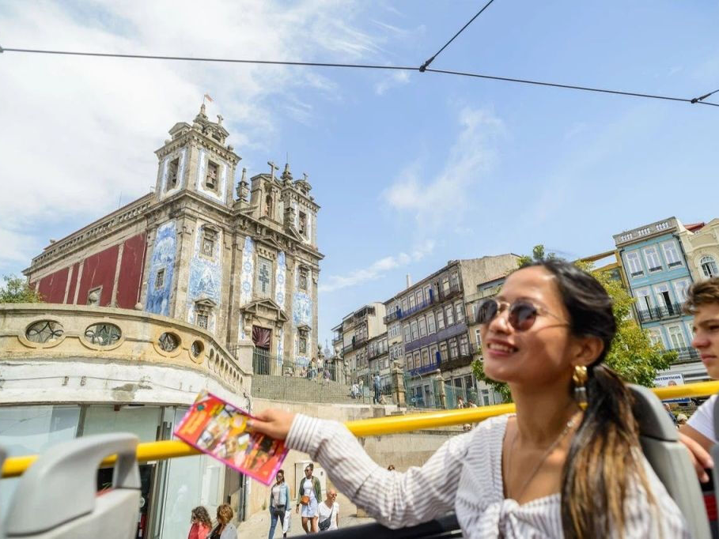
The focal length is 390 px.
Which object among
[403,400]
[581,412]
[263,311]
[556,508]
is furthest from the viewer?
[263,311]

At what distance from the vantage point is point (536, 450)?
4.18 ft

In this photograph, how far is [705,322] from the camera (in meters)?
1.72

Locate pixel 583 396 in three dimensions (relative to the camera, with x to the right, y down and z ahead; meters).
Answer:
(0.80, 0.45, 1.36)

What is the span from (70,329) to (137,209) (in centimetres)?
2049

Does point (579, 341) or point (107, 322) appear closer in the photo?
point (579, 341)

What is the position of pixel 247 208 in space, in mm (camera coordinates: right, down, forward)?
(-6990, -3836, 24469)

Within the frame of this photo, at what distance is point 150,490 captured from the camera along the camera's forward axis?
23.7ft

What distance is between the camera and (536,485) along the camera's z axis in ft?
3.95

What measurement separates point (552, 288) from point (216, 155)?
26.8 m

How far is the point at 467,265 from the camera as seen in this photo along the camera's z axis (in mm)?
35556

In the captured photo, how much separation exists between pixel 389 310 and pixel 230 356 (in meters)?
32.9

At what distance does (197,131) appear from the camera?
944 inches

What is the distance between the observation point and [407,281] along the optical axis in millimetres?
44974

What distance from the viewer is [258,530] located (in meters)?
10.1

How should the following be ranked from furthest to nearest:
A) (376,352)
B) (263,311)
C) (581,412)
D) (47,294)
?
1. (376,352)
2. (47,294)
3. (263,311)
4. (581,412)

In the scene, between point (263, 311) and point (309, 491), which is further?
point (263, 311)

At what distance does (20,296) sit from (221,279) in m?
17.4

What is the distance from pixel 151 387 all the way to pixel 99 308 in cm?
209

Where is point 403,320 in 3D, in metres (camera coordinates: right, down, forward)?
(4.78, 5.52, 41.74)

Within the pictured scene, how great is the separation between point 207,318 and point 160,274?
373cm

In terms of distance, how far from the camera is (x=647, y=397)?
1.11m

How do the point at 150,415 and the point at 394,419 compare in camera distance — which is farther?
the point at 150,415
